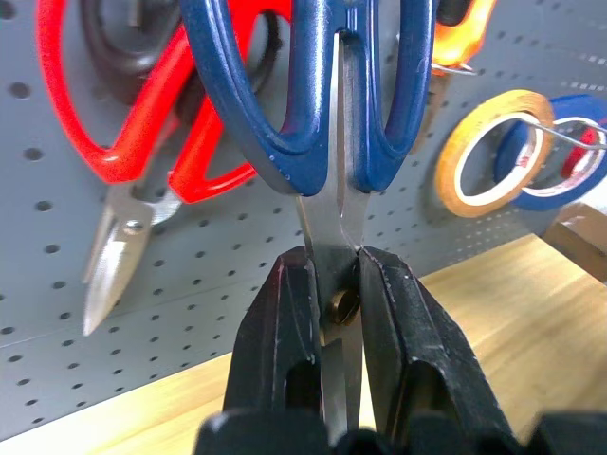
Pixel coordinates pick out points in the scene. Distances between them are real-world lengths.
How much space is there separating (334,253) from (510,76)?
0.867 feet

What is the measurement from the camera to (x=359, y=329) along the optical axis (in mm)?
107

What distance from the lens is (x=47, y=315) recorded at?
0.198m

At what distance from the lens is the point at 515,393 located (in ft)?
1.182

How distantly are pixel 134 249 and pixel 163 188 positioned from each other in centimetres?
2.9

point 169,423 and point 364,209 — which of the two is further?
point 169,423

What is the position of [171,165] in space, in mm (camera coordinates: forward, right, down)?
(144, -51, -25)

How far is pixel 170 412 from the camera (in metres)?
0.275

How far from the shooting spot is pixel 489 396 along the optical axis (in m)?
0.060

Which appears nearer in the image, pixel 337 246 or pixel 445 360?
pixel 445 360

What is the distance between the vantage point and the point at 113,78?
118 mm

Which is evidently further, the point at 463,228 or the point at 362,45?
the point at 463,228

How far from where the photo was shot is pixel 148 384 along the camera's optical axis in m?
0.287

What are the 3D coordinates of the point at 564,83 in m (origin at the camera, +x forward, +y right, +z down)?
(0.328, 0.232, -0.130)

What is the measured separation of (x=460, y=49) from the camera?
0.180 meters

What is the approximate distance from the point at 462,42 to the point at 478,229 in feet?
1.051

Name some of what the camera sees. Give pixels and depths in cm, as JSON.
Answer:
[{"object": "dark blue-handled scissors", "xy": [309, 85], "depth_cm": 8.2}, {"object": "red-handled scissors", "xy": [105, 113], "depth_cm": 14.2}]

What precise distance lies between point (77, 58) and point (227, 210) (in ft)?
0.345
